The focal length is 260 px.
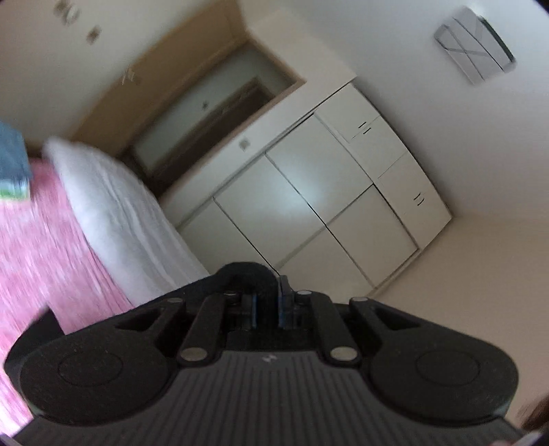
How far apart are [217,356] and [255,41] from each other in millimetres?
2818

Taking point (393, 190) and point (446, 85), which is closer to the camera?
point (446, 85)

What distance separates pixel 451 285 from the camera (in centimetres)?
163.8

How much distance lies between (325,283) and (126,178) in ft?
6.259

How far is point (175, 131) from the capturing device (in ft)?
9.568

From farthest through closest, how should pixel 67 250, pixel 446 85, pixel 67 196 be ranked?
pixel 446 85 > pixel 67 196 > pixel 67 250

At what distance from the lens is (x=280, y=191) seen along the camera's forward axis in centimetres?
231.2

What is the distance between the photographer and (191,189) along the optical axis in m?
2.278

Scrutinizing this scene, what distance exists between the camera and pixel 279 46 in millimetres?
2154

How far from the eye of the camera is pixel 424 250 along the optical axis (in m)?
2.310

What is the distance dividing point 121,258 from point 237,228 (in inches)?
58.45

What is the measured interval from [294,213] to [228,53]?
1829 mm

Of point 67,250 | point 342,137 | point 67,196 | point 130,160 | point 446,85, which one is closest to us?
point 67,250

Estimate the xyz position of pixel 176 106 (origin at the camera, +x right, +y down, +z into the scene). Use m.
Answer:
(-1.123, -1.354, 2.735)

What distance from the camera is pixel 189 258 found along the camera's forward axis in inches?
51.30

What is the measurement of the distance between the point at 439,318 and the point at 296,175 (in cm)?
171.6

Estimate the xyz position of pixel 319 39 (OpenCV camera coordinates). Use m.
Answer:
(0.478, -1.689, 1.949)

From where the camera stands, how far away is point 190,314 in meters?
0.086

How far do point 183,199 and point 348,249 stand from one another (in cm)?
160.7

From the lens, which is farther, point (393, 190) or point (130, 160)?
point (130, 160)

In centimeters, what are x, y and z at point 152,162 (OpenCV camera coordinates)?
(-151.0, -73.1, 300.4)

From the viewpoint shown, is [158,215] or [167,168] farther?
[167,168]

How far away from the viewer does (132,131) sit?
2.266 metres
